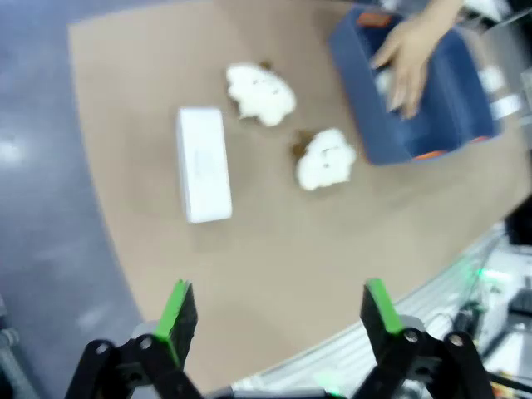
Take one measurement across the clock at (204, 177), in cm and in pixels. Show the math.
Actual size ≈ 13.4 cm
Edge pixels: (196, 107), (209, 221)
Size in the image = sqrt((209 - 196)^2 + (221 - 107)^2) = 115 px
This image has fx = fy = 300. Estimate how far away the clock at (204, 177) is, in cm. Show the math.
Depth = focal length * actual size / size in the image = 300 * 13.4 / 115 = 35.0 cm
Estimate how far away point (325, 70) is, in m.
0.48
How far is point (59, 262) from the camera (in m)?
1.09
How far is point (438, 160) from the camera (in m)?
0.56
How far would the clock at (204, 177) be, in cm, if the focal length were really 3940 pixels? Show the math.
Depth = focal length * actual size / size in the image = 3940 * 13.4 / 115 = 459.1 cm
